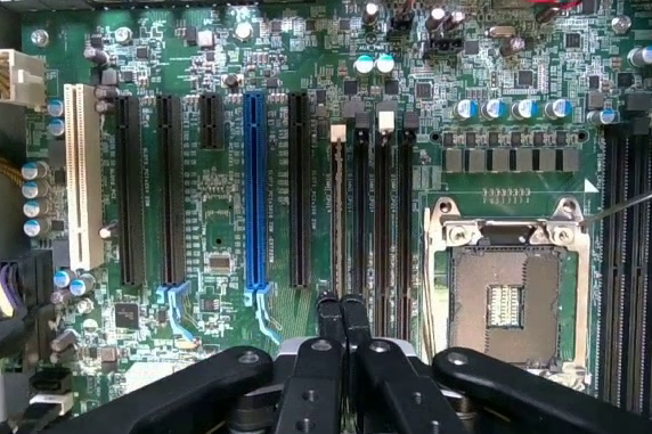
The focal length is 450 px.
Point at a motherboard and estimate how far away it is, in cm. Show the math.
Position in the image: (239, 163)
Opposite edges: (27, 187), (617, 165)
Span in pixels = sqrt((617 - 27)**2 + (187 - 165)**2) = 590 px
Real span ~ 27.3 cm
Depth = focal length * real span / span in pixels = 450 * 27.3 / 590 = 20.8 cm
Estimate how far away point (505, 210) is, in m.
0.21
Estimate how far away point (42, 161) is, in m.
0.22
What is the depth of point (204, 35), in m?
0.21
